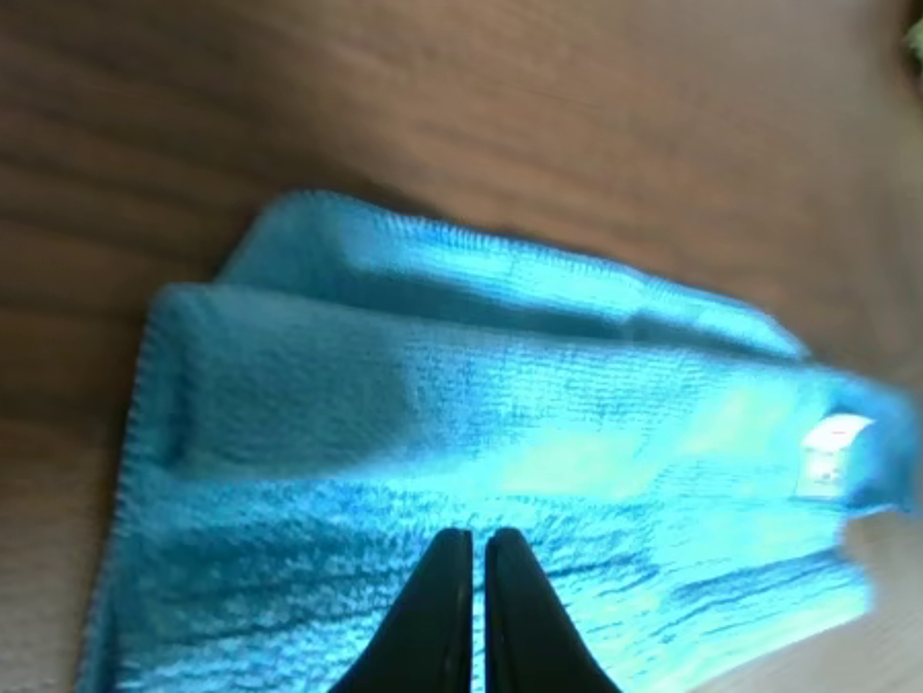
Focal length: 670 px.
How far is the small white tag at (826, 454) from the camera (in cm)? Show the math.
Actual size ≈ 3.8 cm
Endpoints: (810, 496), (843, 415)
Size in the image = √((843 - 810)² + (496 - 415)²) = 87 px
Distance from the camera = focal length × actual size / size in the image = 670 × 3.8 / 87 = 29.3 cm
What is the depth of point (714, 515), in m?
0.23
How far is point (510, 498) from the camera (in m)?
0.17
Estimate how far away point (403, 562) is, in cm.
14.6
